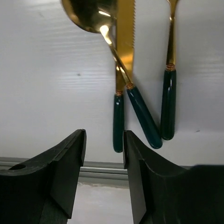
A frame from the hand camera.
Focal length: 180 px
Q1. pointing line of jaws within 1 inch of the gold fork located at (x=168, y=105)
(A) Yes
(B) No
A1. B

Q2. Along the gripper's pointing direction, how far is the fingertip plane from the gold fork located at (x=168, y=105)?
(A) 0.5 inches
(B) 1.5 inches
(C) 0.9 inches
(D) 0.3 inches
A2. B

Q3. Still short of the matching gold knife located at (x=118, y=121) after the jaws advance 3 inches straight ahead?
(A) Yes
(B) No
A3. B

